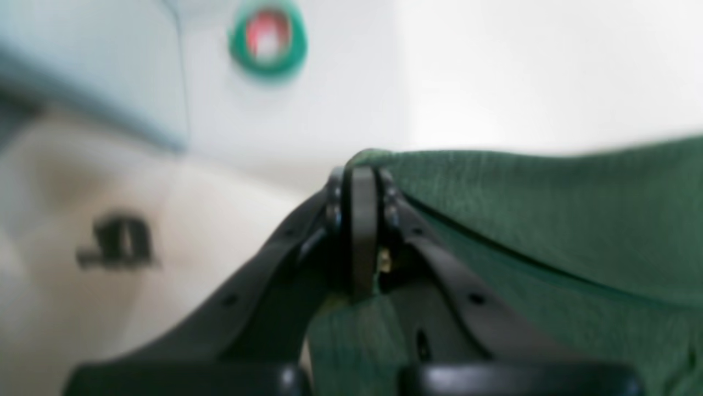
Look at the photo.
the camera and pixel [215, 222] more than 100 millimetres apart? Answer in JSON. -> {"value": true}
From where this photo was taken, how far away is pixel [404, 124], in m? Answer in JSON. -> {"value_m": 0.215}
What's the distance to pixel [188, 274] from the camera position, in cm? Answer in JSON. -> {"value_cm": 23.5}
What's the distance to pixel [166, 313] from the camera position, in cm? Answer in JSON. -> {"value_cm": 23.4}
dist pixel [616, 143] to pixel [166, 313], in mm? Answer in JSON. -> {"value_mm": 343}
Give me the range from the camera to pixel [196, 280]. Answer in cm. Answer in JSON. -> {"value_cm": 23.5}
